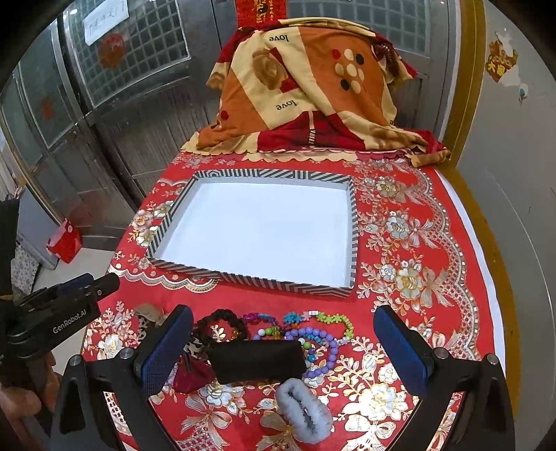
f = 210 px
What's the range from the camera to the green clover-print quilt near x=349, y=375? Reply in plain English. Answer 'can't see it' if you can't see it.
can't see it
Is a black scrunchie in the frame? Answer yes or no.
Yes
How far back from the lens is the spot at x=285, y=173? Reply in plain English.
Along the camera's viewing axis, the spot at x=285, y=173 is 402 mm out.
the spot at x=226, y=137 further than 1000 mm from cam
Answer yes or no.
No
Along the viewing direction, how far away is the grey fluffy scrunchie near x=304, y=406? Reply in plain English. Answer 'can't see it' if you can't see it.
The grey fluffy scrunchie near x=304, y=406 has a depth from the camera of 175 mm.
